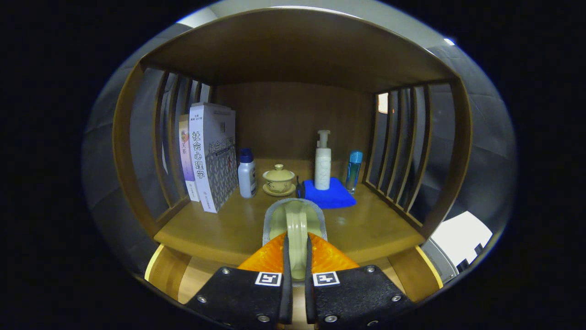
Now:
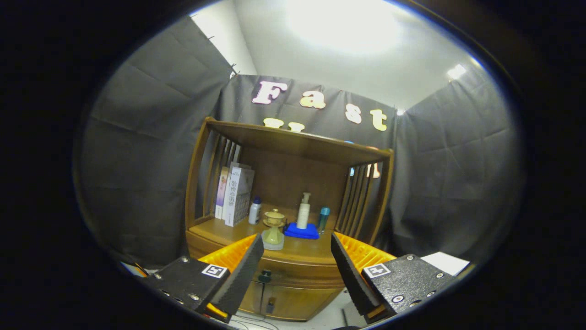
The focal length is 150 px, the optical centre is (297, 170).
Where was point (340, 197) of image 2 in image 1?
[368, 138]
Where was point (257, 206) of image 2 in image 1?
[248, 166]
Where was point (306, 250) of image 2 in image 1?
[349, 234]
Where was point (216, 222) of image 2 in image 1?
[194, 208]
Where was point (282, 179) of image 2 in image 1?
[281, 117]
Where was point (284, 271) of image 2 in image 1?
hidden
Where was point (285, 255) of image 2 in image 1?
hidden
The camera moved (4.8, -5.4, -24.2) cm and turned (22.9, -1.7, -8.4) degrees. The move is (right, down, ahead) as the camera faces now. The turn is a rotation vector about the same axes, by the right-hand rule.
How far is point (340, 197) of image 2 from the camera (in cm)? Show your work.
Match in image 1: (368, 138)
Lens distortion: too large to triangulate
Estimated depth ≈ 69.4 cm
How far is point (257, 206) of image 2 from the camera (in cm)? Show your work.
Match in image 1: (248, 166)
Lens distortion: too large to triangulate
Estimated depth ≈ 55.7 cm
